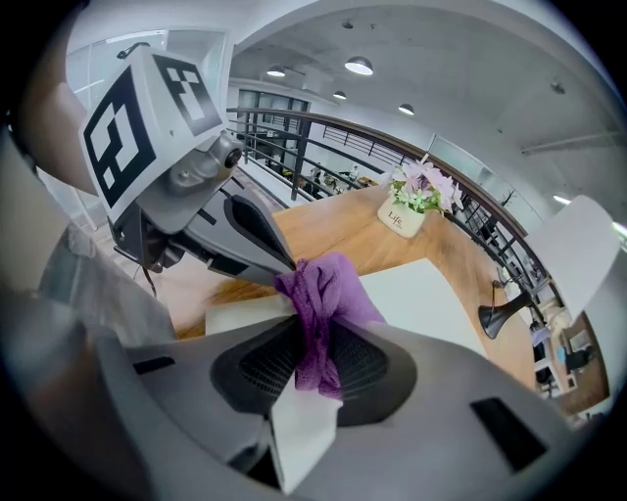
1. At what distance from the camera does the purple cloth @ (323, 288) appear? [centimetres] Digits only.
10.6
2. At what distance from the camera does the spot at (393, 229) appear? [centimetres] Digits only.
38.0
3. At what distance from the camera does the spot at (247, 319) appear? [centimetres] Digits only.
11.3
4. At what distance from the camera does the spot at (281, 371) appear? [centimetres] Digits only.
7.6
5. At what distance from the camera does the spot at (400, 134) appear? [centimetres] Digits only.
390.1
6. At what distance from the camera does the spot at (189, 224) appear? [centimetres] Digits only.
7.1
